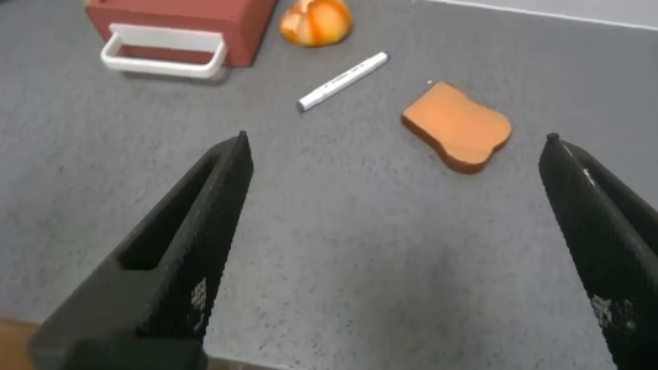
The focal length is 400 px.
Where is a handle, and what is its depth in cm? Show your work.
Position in the image: (130, 33)
Edges: (105, 45), (224, 56)
Apparent span = sqrt((224 - 105)**2 + (56 - 45)**2) = 120 px
Actual span ~ 15.4 cm
Distance from the camera = focal length * actual span / apparent span = 400 * 15.4 / 120 = 51.3 cm
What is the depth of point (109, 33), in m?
0.52
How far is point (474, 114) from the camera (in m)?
0.49
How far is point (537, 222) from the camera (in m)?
0.43
